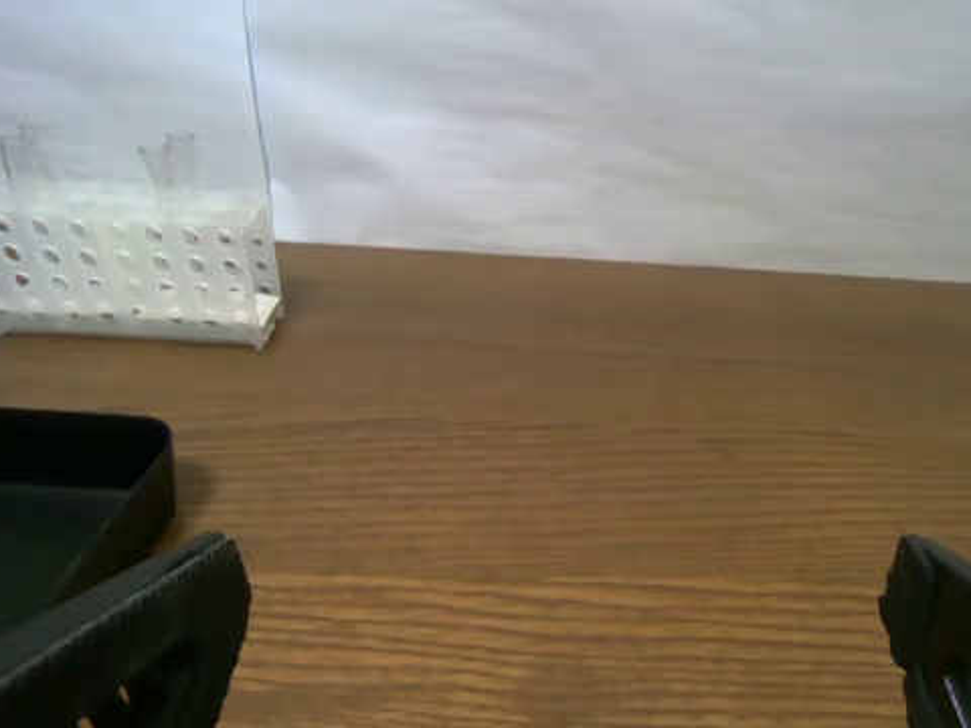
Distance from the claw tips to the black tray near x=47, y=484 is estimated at 35.6 centimeters.
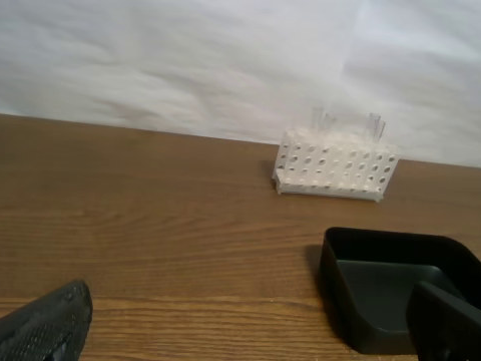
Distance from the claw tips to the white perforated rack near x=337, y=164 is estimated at 42.3 centimeters.
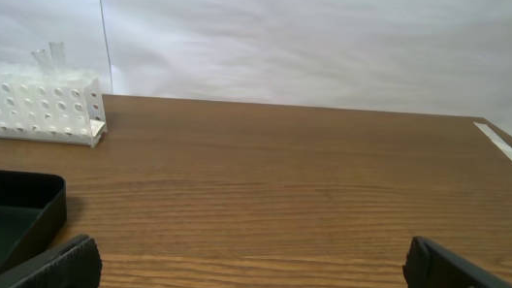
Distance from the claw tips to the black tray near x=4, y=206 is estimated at 35.5 centimeters.
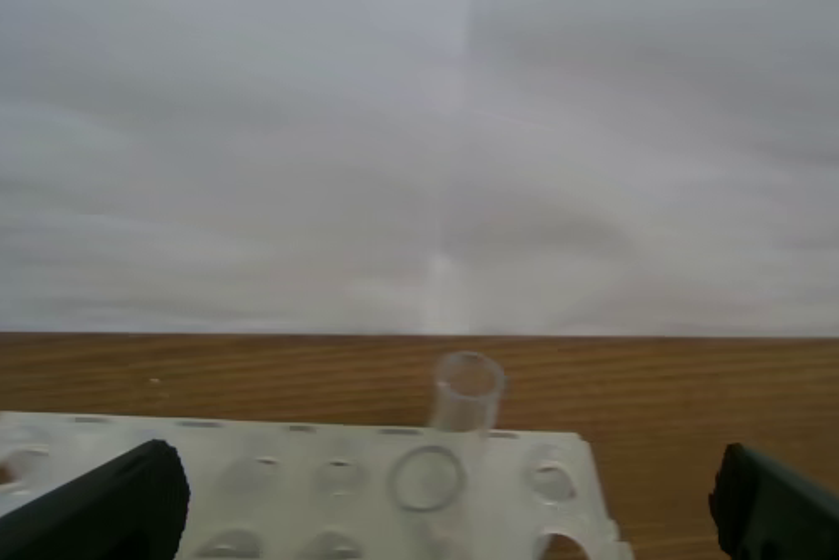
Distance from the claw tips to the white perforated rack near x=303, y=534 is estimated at 7.1 centimeters.
